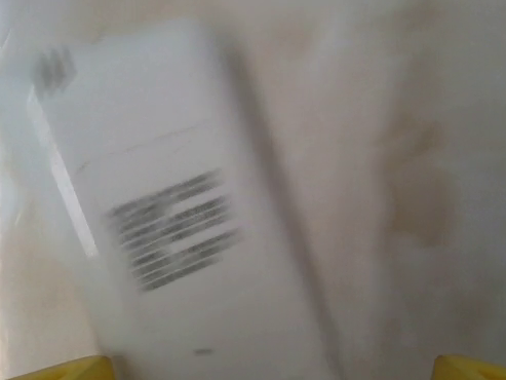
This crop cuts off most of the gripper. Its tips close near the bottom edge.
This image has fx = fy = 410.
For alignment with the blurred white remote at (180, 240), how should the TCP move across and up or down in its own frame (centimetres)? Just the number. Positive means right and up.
-2.3, 2.6
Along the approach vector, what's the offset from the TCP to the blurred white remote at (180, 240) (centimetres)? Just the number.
1.8
